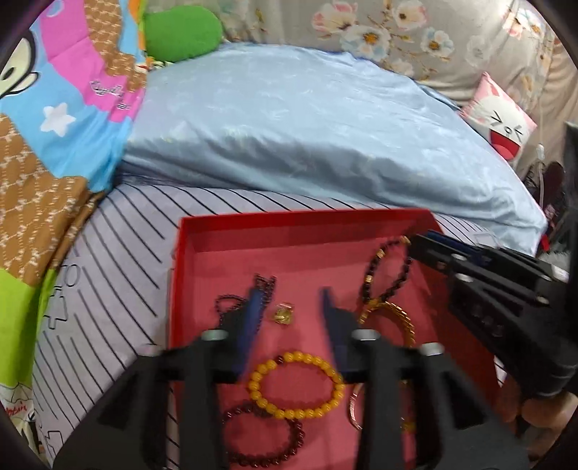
point column 270, row 100 vs point column 268, row 362, which is further away
Use a full sentence. Answer: Of the two, point column 270, row 100 and point column 268, row 362, the farther is point column 270, row 100.
I want to know how far point column 169, row 358 is from the camera. Use a full sentence. Answer: The scene depth at point column 169, row 358 is 0.068 m.
distance from point column 353, row 226 to point column 270, row 100? Use a full sentence. Answer: The 3D distance between point column 353, row 226 and point column 270, row 100 comes to 0.271 m.
Which is the far one, point column 353, row 226 or point column 185, row 97? Use a full sentence. Answer: Out of point column 353, row 226 and point column 185, row 97, the one further from the camera is point column 185, row 97.
Give the 3D distance separating point column 268, row 362 and point column 169, row 358. Use a full sentence. Answer: The estimated distance from point column 169, row 358 to point column 268, row 362 is 0.091 m.
